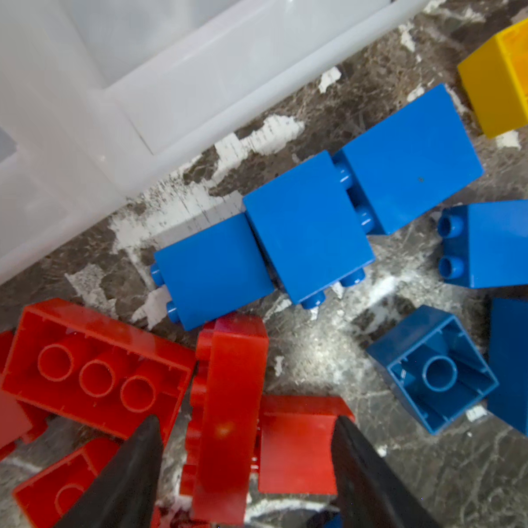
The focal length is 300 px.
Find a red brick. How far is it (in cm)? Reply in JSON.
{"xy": [228, 365], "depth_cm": 10.2}
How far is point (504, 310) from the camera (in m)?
0.12
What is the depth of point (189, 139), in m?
0.09
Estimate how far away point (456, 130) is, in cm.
9.8
